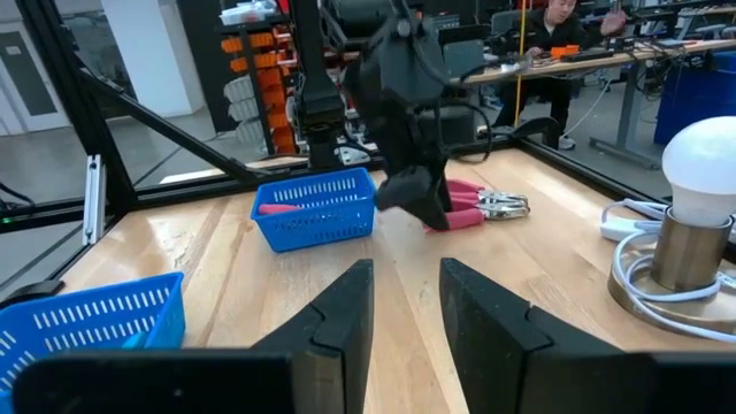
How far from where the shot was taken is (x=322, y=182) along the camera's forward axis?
529mm

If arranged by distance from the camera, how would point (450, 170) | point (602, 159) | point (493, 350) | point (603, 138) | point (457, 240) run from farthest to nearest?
point (603, 138) > point (602, 159) > point (450, 170) > point (457, 240) > point (493, 350)

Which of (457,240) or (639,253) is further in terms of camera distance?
(457,240)

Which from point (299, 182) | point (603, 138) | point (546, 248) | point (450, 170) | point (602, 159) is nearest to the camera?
point (546, 248)

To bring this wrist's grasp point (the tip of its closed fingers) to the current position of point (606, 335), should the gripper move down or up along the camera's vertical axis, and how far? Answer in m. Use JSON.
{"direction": "down", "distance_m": 0.079}

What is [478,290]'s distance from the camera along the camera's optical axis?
82 millimetres

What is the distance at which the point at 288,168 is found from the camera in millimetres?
705

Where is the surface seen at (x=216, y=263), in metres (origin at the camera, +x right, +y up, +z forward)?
(-0.189, -0.068, 0.459)

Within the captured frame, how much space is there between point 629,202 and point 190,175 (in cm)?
73.5

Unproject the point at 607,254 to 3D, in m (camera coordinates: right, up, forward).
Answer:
(0.241, -0.047, 0.376)

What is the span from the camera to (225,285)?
41.3 centimetres

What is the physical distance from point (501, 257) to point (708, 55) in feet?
10.119

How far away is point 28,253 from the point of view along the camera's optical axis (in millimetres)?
2427

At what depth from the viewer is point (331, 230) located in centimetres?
44.9

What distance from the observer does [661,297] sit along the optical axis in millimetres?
281

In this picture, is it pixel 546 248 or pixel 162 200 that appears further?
pixel 162 200

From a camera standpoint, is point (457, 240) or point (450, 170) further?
point (450, 170)

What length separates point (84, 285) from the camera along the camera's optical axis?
1.470ft

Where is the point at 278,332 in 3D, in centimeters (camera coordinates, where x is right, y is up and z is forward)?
(-1.6, -2.1, 6.4)

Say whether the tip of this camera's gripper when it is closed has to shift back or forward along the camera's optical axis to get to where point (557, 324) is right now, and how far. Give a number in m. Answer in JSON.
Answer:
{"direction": "back", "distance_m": 0.043}

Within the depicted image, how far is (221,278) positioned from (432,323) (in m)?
0.250

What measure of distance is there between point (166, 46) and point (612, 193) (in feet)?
15.941

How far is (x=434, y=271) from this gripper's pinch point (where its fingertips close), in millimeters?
288

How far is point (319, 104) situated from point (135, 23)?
464.9cm

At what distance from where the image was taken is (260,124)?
8.886 ft

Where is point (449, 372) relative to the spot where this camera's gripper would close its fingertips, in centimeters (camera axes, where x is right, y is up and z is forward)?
(4.8, -10.2, 16.5)

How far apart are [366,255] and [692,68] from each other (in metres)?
3.181
